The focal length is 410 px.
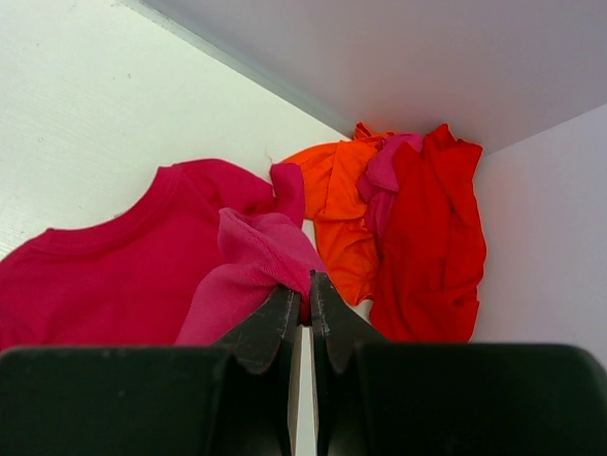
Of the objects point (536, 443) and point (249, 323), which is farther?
point (249, 323)

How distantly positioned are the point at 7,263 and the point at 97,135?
166mm

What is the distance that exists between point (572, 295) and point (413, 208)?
0.201 m

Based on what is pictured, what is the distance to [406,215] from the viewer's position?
53.3 centimetres

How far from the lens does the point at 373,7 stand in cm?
46.3

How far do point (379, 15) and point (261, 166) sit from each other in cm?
23.8

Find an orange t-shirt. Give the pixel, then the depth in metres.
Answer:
(341, 209), 0.578 metres

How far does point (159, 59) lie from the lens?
20.58 inches

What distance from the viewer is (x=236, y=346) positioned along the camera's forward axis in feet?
0.263

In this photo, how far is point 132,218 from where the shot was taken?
456mm

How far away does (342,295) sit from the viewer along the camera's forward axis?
1.855ft

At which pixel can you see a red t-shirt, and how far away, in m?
[432,236], 0.517 m

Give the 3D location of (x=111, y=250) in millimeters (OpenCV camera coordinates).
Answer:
(-210, 24, 443)

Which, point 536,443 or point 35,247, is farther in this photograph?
point 35,247

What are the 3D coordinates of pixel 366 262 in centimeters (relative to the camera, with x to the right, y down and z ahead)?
(9.2, 5.0, 59.5)

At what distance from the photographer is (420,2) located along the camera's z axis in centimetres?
44.2

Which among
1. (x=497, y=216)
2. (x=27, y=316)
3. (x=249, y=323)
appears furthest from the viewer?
(x=497, y=216)

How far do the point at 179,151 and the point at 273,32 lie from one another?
203mm

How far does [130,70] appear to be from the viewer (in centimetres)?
50.2
